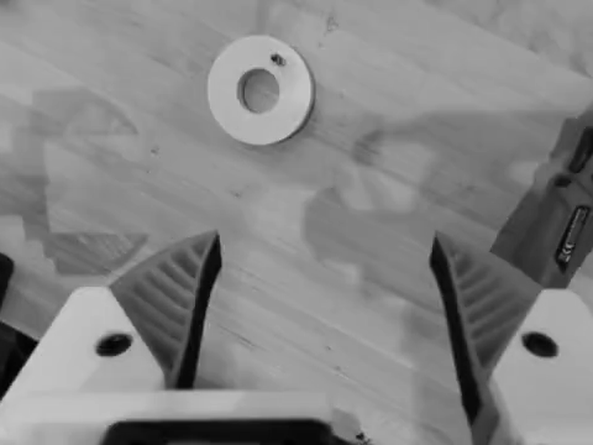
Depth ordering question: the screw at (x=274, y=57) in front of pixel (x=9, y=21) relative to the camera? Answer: yes
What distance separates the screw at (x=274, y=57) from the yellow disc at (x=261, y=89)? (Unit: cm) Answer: 3.5 centimeters
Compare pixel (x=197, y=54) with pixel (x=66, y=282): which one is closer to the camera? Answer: pixel (x=197, y=54)
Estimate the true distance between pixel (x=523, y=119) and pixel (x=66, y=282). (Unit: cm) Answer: 45.2 centimeters
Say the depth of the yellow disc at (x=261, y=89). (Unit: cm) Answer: 38.9 centimeters
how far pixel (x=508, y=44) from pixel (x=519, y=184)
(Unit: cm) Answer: 11.3 centimeters
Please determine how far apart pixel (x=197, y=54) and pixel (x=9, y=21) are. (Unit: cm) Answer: 18.2 centimeters
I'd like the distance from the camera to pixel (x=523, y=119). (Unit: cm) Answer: 35.6 centimeters
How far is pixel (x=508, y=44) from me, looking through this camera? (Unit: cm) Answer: 34.8 centimeters
